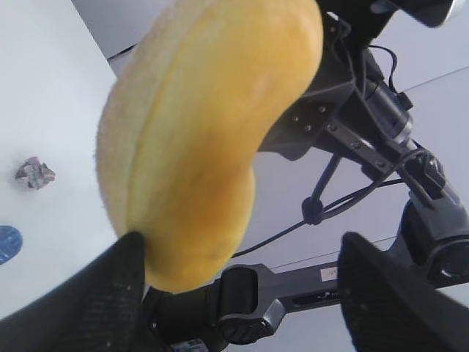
L/R offset from the fingertips to the roll near (213,132) (mm; positive means right):
-8
Cam view up-or-down from the tool axis for the roll near (213,132):
up
